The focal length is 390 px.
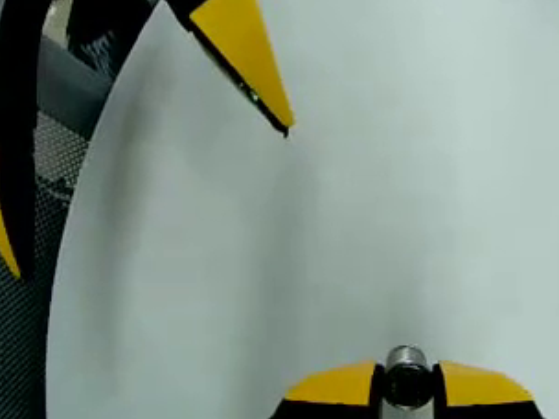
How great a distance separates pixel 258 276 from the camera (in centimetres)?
18.3

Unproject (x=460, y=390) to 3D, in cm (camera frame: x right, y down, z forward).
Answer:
(3.9, 4.4, 7.8)

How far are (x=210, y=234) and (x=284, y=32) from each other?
130 millimetres

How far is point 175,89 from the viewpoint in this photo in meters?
0.235

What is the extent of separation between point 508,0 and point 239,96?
0.182 metres

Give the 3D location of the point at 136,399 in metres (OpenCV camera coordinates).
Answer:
(-0.085, 0.100, 0.183)

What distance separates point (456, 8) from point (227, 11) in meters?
0.168

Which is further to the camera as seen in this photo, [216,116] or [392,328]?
[216,116]

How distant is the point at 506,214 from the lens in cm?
15.7

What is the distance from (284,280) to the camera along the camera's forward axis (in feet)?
0.587

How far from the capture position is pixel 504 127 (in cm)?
16.9

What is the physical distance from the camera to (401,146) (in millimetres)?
182

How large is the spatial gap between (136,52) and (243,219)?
0.164m

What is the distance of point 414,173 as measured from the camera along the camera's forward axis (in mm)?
176

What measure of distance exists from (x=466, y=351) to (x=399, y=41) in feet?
0.563

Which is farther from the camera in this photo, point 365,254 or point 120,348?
point 120,348

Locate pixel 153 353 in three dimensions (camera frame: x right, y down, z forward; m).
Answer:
(-0.070, 0.073, 0.187)

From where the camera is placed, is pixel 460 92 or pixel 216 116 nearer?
pixel 460 92

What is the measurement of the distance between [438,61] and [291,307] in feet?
0.499

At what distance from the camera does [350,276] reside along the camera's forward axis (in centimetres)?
17.1

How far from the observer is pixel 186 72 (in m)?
0.237

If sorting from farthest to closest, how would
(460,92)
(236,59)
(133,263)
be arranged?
(133,263), (460,92), (236,59)

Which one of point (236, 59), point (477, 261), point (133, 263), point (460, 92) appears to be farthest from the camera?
point (133, 263)
